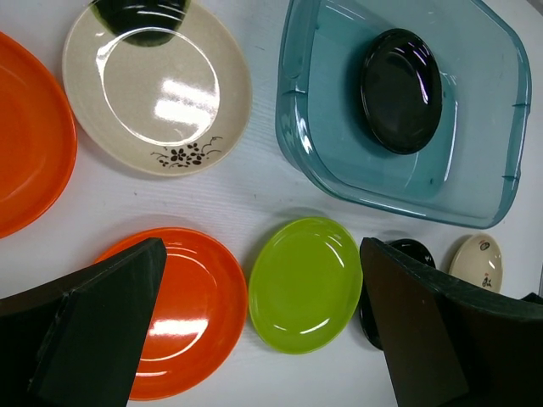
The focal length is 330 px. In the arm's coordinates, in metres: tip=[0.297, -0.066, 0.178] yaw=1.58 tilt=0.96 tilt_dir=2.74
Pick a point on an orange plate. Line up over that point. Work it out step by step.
Orange plate: at (200, 309)
Going straight down, the gripper lands at: (174, 220)
Offset right in the image ≈ 0.022 m
Offset up in the image ≈ -0.085 m
Image right, in the arm's axes = (cos(yaw), sin(yaw)) = (cos(1.58), sin(1.58)) = (-0.009, 1.000)
Image up, in the arm's axes = (-sin(yaw), cos(yaw)) = (-1.000, -0.009)
Move = offset right × image right + offset up × image up = 0.022 × (-0.009, 1.000) + (-0.085) × (-1.000, -0.009) = (0.085, 0.023) m
New position = tip + move = (0.297, -0.066) + (0.085, 0.023) = (0.382, -0.043) m
Distance to move = √(0.085² + 0.023²) = 0.088 m
Lined up before the move (within 0.02 m)? 0.088 ≥ 0.02, so no
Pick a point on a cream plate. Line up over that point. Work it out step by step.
Cream plate: at (157, 76)
Going straight down, the gripper lands at: (174, 220)
Offset right in the image ≈ -0.014 m
Offset up in the image ≈ 0.122 m
Image right, in the arm's axes = (cos(yaw), sin(yaw)) = (cos(1.58), sin(1.58)) = (-0.009, 1.000)
Image up, in the arm's axes = (-sin(yaw), cos(yaw)) = (-1.000, -0.009)
Move = offset right × image right + offset up × image up = -0.014 × (-0.009, 1.000) + 0.122 × (-1.000, -0.009) = (-0.122, -0.015) m
New position = tip + move = (0.297, -0.066) + (-0.122, -0.015) = (0.175, -0.081) m
Distance to move = √((-0.122)² + (-0.015)²) = 0.123 m
Lined up before the move (within 0.02 m)? 0.123 ≥ 0.02, so no
